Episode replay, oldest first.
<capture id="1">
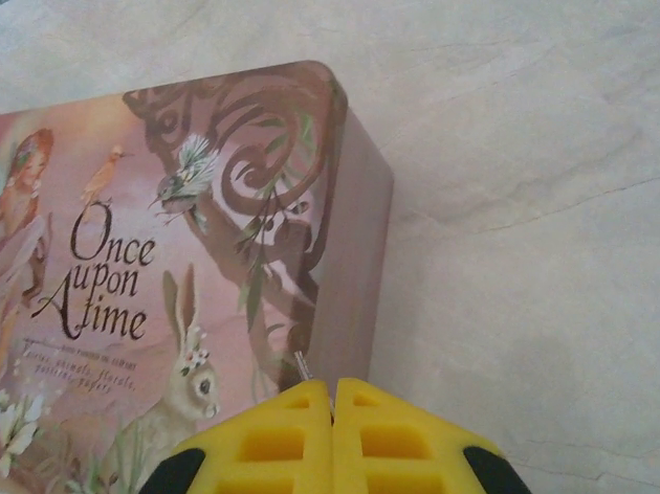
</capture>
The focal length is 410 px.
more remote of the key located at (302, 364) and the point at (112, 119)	the point at (112, 119)
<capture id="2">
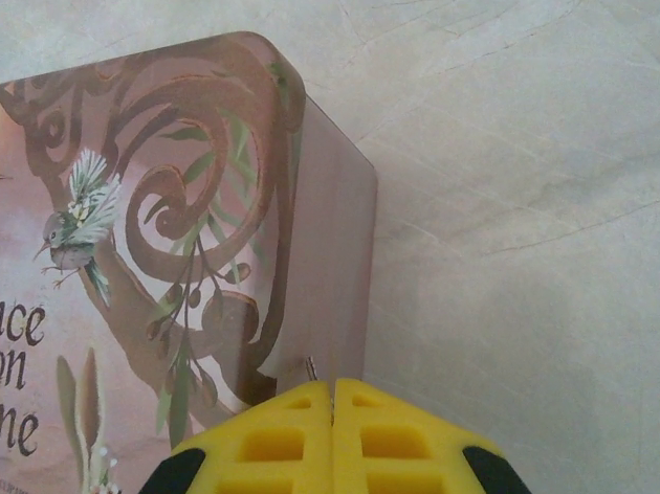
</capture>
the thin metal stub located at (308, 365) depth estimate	109 mm
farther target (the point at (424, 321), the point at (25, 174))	the point at (424, 321)
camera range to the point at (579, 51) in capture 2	146 mm
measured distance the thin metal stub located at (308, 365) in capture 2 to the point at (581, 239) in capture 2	101 mm
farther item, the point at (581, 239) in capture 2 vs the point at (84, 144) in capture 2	the point at (581, 239) in capture 2
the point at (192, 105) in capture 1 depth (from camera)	170 mm
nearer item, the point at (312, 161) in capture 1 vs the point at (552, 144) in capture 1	the point at (312, 161) in capture 1
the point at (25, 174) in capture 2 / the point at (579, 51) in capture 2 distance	188 mm
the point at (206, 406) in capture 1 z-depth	131 mm
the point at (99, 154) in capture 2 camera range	110 mm
